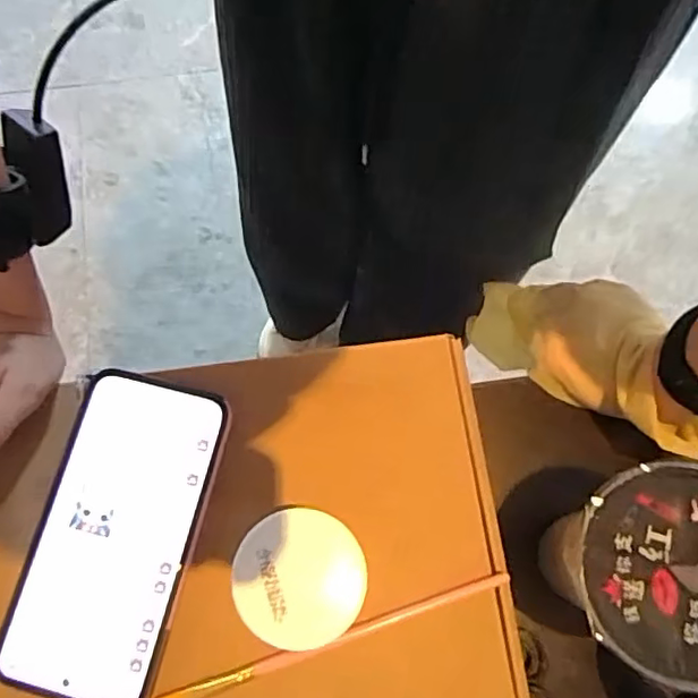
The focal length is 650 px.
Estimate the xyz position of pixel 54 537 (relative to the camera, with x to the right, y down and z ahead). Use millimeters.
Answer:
(-146, 94, 307)

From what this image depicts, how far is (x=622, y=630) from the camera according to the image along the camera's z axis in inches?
11.05

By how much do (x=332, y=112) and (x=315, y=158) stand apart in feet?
0.201

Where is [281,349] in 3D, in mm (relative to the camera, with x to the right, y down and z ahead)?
(-130, 1, 1229)

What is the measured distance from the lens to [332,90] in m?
0.460

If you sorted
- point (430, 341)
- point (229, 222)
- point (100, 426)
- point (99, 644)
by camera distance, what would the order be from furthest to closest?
point (229, 222)
point (430, 341)
point (100, 426)
point (99, 644)

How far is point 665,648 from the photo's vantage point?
27.8cm

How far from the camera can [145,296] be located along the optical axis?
1289 millimetres

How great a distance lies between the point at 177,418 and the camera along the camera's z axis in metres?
0.329

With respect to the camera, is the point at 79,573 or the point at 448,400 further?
the point at 448,400

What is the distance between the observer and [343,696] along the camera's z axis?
333mm

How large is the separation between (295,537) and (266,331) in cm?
96.2

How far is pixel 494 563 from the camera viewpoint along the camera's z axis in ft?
1.063

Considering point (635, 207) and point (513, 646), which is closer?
point (513, 646)

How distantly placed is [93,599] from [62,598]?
0.015 meters

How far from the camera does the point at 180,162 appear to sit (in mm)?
1371

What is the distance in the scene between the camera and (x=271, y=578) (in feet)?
0.857

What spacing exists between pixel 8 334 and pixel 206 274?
97.9cm

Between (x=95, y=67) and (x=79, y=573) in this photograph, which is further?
(x=95, y=67)

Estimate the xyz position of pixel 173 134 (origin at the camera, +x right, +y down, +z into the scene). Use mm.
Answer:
(-381, -465, 1397)

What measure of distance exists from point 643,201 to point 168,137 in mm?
1021

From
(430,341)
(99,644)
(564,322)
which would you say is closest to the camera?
(99,644)

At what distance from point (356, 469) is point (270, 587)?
95 mm
